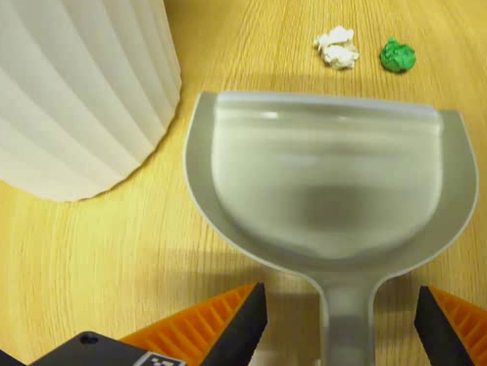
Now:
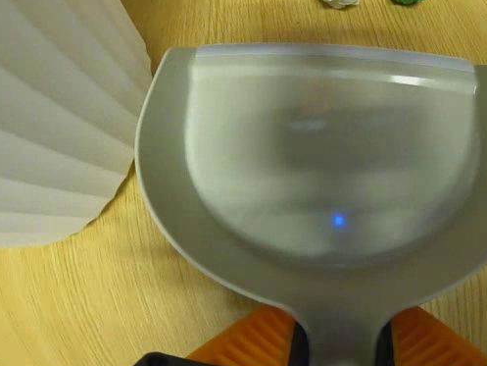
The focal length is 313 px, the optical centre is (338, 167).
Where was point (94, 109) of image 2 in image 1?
[132, 108]
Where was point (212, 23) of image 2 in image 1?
[235, 64]
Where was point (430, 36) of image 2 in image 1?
[409, 100]
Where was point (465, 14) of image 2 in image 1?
[448, 84]
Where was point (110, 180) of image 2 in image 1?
[126, 164]
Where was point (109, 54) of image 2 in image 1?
[152, 72]
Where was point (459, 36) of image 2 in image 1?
[435, 103]
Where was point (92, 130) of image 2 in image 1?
[126, 122]
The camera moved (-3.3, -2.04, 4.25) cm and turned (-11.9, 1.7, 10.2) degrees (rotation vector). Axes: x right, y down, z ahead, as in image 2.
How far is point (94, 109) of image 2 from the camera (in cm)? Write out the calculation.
In image 1: (132, 108)
Lens distortion: too large to triangulate
Estimated depth ≈ 10.5 cm
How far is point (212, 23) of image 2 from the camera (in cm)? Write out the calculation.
In image 1: (235, 64)
Lens distortion: too large to triangulate
Estimated depth ≈ 19.7 cm
